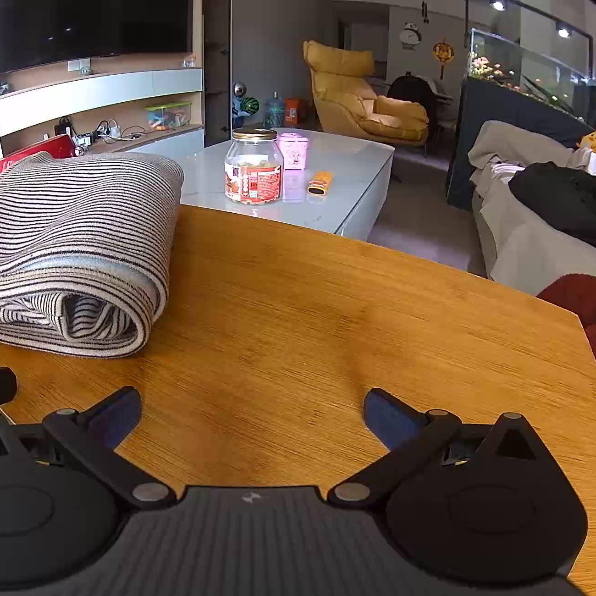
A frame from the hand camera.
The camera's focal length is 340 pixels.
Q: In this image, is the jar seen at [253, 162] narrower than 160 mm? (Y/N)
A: Y
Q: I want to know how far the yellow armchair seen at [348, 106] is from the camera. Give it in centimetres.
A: 181 cm
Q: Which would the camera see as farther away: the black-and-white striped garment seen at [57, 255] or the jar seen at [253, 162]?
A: the jar
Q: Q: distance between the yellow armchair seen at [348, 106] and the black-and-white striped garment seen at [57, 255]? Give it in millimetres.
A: 2200 mm
